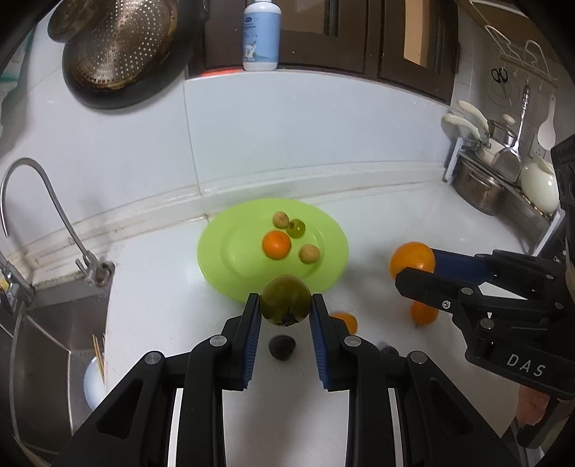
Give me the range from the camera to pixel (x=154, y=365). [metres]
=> 0.060 m
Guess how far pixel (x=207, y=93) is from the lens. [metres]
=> 0.263 m
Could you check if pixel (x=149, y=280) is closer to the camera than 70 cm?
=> yes
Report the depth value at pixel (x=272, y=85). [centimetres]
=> 28.7 cm
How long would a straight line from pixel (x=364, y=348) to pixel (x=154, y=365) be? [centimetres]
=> 7.8 cm
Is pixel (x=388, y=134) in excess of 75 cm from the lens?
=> no
